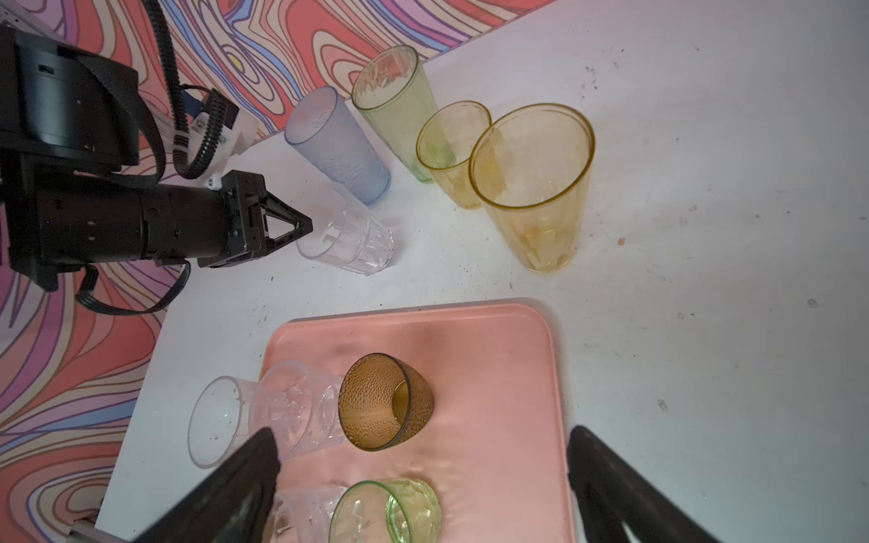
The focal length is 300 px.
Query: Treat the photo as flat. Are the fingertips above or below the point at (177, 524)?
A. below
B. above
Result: B
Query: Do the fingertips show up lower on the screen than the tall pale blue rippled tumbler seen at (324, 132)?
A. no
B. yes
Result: B
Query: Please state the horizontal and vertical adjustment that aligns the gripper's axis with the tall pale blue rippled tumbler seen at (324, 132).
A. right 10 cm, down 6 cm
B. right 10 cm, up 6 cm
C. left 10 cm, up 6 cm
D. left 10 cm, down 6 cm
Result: C
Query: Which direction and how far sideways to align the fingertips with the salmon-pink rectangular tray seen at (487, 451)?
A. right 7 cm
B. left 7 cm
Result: A
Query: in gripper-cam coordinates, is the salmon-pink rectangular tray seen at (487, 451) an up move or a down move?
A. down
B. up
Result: A
